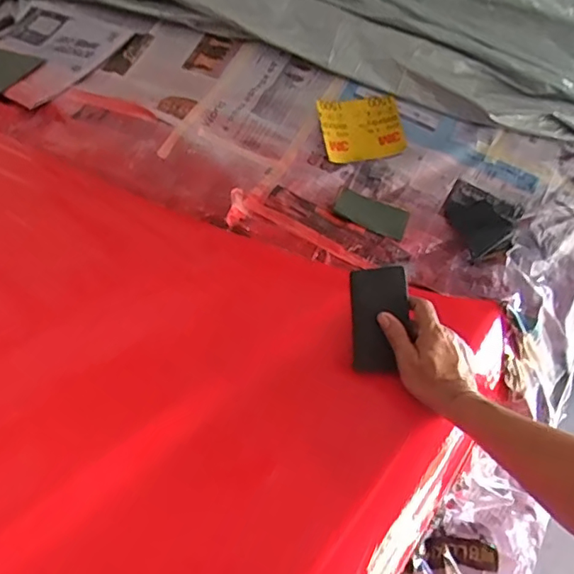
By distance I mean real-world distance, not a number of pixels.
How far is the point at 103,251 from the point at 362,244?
0.372m

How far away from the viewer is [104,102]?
3.321 feet

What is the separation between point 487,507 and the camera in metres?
0.648

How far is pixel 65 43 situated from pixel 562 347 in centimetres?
110.1

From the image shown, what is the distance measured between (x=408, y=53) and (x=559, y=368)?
0.566m

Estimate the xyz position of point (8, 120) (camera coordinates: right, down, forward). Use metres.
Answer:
(-0.516, -0.308, 1.025)

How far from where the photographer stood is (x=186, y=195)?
866 mm

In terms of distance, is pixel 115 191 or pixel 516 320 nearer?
pixel 516 320

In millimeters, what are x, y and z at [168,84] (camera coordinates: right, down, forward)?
(-220, -375, 1027)

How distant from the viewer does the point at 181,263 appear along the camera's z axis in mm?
731

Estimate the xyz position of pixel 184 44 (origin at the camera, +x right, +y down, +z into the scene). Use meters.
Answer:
(-0.196, -0.463, 1.058)

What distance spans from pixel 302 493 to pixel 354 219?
0.411 metres

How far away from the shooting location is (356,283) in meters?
0.678

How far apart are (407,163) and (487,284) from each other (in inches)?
9.30

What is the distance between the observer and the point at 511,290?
0.804 metres

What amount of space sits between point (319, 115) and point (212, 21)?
0.277 meters

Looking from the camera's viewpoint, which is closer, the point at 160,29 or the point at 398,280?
the point at 398,280

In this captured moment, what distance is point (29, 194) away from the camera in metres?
0.814

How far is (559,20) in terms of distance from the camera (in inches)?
42.09

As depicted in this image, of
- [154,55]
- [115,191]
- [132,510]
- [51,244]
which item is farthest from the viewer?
[154,55]

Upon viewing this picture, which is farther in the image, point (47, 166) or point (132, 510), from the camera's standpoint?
point (47, 166)

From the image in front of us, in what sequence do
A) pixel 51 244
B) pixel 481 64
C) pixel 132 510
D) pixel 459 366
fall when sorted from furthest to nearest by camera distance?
1. pixel 481 64
2. pixel 51 244
3. pixel 459 366
4. pixel 132 510

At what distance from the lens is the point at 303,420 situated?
0.650 metres
